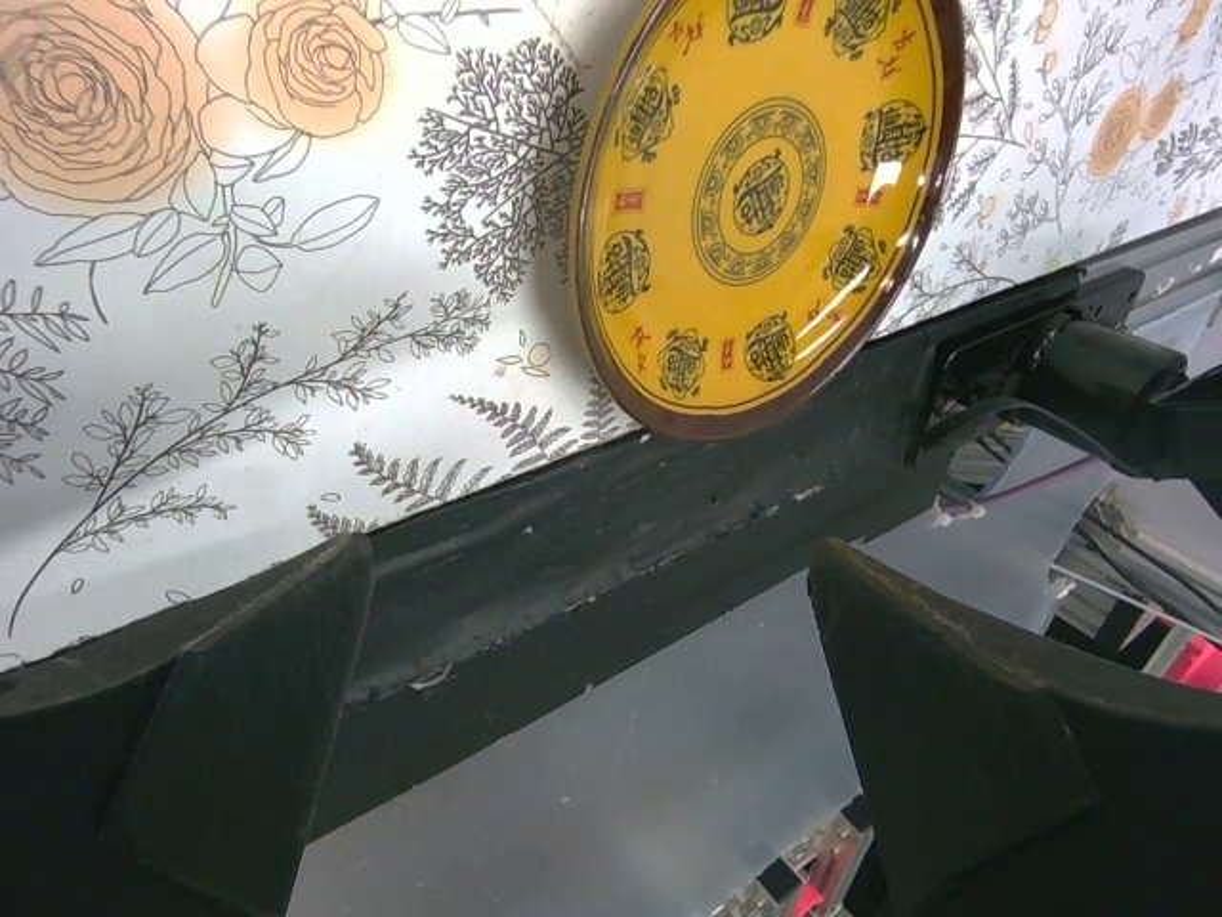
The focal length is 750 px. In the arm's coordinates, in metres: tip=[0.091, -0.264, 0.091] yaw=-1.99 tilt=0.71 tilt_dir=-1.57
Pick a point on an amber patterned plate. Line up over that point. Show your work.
Amber patterned plate: at (770, 144)
Spot straight below the gripper: (420, 409)
Error right in the picture ≈ 0.114 m
Error up in the picture ≈ 0.054 m
Picture right, in the arm's axes = (cos(yaw), sin(yaw)) = (cos(-1.99), sin(-1.99)) = (-0.407, -0.913)
Picture up, in the arm's axes = (-sin(yaw), cos(yaw)) = (0.913, -0.407)
Move = error right × picture right + error up × picture up = 0.114 × (-0.407, -0.913) + 0.054 × (0.913, -0.407) = (0.003, -0.126) m
Target = tip + move = (0.091, -0.264) + (0.003, -0.126) = (0.094, -0.390) m
Length of the move = √(0.003² + (-0.126)²) = 0.126 m
Already lined up (within 0.02 m)? 0.126 ≥ 0.02, so no
